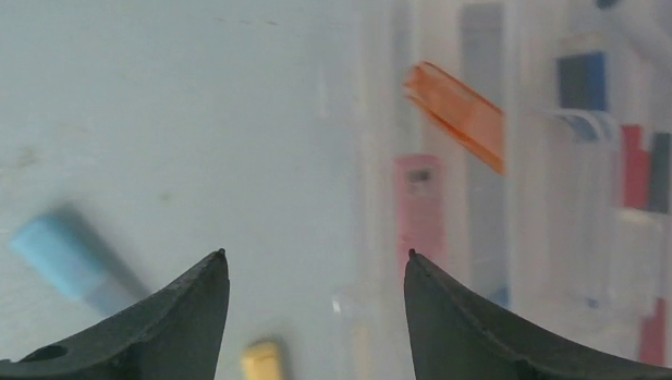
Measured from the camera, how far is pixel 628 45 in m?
0.17

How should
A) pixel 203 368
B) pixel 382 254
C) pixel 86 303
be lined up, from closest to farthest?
pixel 203 368 → pixel 86 303 → pixel 382 254

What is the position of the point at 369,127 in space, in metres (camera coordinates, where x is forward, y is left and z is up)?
(0.312, -0.022, 0.041)

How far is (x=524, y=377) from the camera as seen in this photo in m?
0.06

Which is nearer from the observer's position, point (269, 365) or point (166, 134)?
point (166, 134)

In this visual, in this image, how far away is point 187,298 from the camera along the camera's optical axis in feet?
0.33

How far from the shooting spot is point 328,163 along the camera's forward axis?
30.3cm

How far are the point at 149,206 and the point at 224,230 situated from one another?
4.5 centimetres

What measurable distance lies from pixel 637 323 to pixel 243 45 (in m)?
0.24

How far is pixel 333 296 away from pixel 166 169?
0.14m

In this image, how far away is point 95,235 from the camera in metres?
0.25

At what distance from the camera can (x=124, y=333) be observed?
0.266 ft

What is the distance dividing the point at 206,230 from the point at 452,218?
0.464ft

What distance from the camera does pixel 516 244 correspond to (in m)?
0.20

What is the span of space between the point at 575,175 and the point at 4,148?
26.7 cm

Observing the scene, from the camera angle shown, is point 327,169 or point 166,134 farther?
point 327,169

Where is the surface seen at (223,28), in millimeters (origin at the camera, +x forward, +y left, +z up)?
(268, 64, 92)

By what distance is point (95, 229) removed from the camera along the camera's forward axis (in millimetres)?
251

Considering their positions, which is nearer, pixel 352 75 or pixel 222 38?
pixel 222 38

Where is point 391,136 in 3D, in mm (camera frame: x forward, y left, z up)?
(311, -36, 35)

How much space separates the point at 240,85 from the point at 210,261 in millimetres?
166

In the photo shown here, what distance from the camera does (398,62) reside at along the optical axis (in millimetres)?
306

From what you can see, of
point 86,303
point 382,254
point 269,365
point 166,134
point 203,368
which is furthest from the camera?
point 382,254
